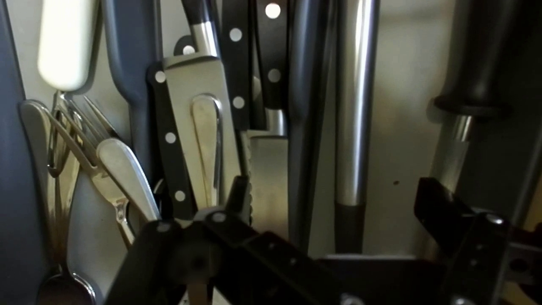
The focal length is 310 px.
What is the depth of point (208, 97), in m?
0.19
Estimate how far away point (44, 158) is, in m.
0.24
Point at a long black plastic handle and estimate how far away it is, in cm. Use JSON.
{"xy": [307, 106], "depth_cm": 17.9}
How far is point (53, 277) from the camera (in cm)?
26.7
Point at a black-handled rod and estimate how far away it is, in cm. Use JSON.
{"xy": [461, 126], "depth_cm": 17.3}
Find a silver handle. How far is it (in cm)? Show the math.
Position in the image: (355, 106)
Opposite edges: (337, 125), (370, 127)
Size in pixels = √((370 - 337)² + (127 - 125)²) = 33 px
Real size ≈ 1.8 cm
Depth = focal length · real size / size in pixels = 310 · 1.8 / 33 = 16.9 cm
